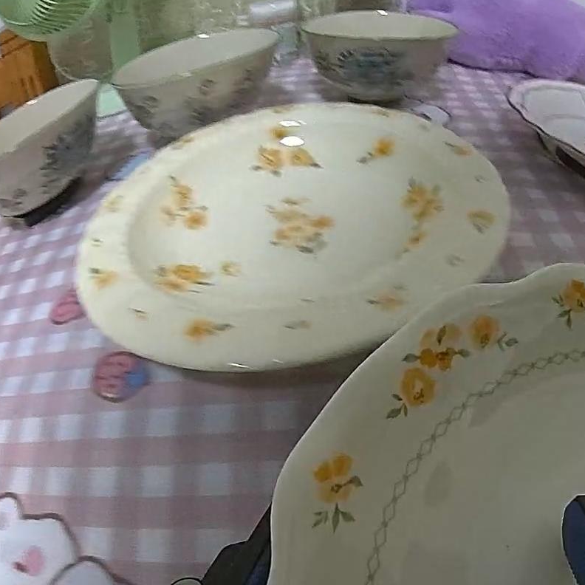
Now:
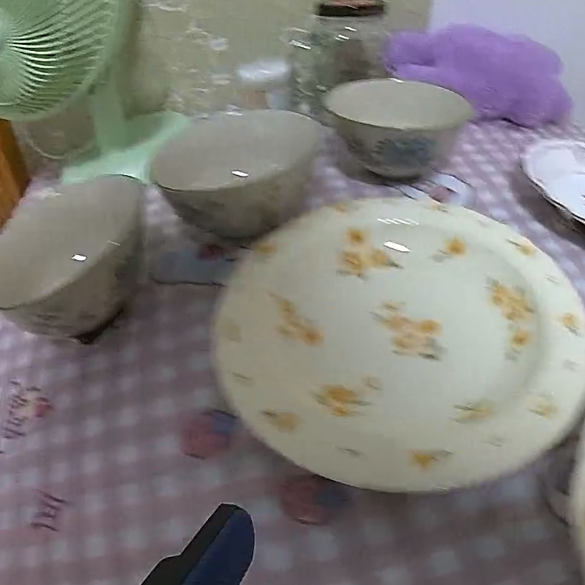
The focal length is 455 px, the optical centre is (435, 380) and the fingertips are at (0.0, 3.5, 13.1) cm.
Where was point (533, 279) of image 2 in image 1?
[456, 177]
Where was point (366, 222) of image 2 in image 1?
[298, 122]
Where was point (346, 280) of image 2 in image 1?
[258, 175]
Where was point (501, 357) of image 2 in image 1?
[386, 256]
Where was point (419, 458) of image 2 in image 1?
[195, 329]
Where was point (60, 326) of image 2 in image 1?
out of view
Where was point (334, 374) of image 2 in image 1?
[197, 257]
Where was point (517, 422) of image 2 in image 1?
[340, 310]
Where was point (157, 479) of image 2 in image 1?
[22, 340]
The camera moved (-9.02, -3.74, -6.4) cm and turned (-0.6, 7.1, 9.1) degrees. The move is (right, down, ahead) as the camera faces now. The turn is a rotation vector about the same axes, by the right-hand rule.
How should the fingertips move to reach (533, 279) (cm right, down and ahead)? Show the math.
In image 1: (456, 177)
Lens distortion: large, but it mostly cancels out here
With the camera's turn undone = (456, 177) rotated by (0.6, -7.1, -9.1) degrees = (367, 174)
Parallax in x = 367 - 533 = -166 px
Pixels from centre = 367 - 435 = -68 px
Depth = (focal length · move right - pixels from centre · move ahead) / parallax = (455 · (-9.02) - (-68) · (-6.4)) / (-166) = (-4104.1 - 435.2) / (-166) = -4539.3 / (-166) = 27.3 cm
Right of the camera ≈ 6.1 cm
Down from the camera ≈ -6.2 cm
Offset = (right, down, depth) - fingertips = (6.1, -6.2, 27.3) - (0.0, 3.5, 13.1) = (6.1, -9.7, 14.2) cm
Between the fingers? no
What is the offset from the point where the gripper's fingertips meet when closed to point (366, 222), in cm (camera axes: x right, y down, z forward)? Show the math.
In image 1: (298, 122)
Lens distortion: too large to triangulate
Depth ≈ 28.1 cm
Right of the camera ≈ -4.5 cm
Down from the camera ≈ -10.2 cm
Offset = (right, down, depth) - fingertips = (-4.5, -10.2, 28.1) - (0.0, 3.5, 13.1) = (-4.5, -13.7, 15.0) cm
Between the fingers? no
